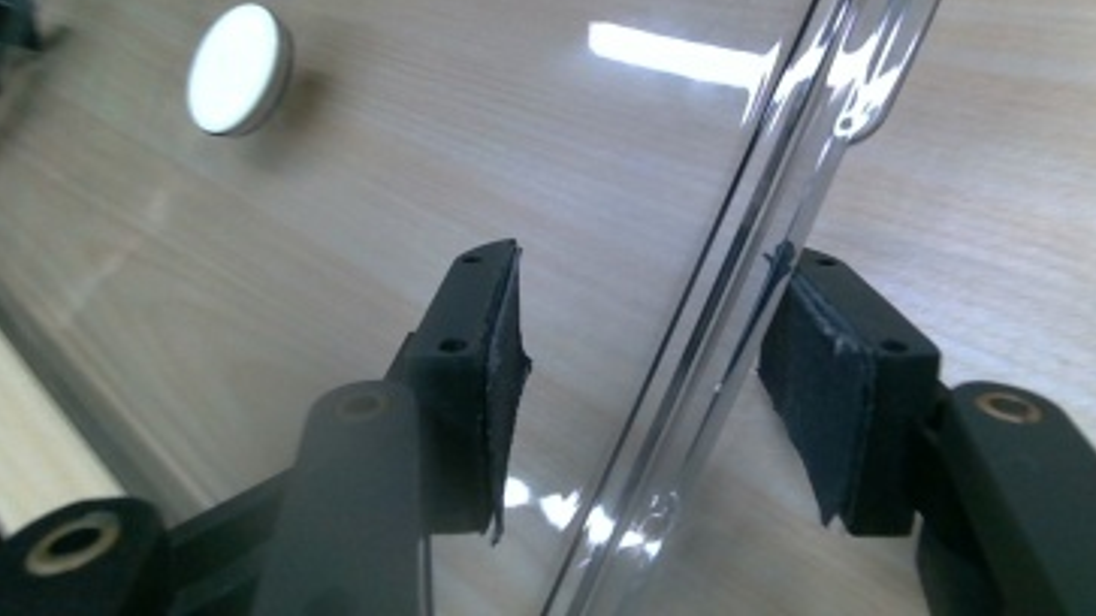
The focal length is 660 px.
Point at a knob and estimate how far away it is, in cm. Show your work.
Location: (237, 67)
Opposite edges: (209, 130), (270, 9)
Size in pixels = √((270 - 209)² + (130 - 9)²) = 136 px
Physical size ≈ 3.5 cm
Depth = focal length · physical size / size in pixels = 660 · 3.5 / 136 = 17.0 cm
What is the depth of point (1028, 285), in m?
0.100
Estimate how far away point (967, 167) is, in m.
0.109
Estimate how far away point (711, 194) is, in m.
0.108
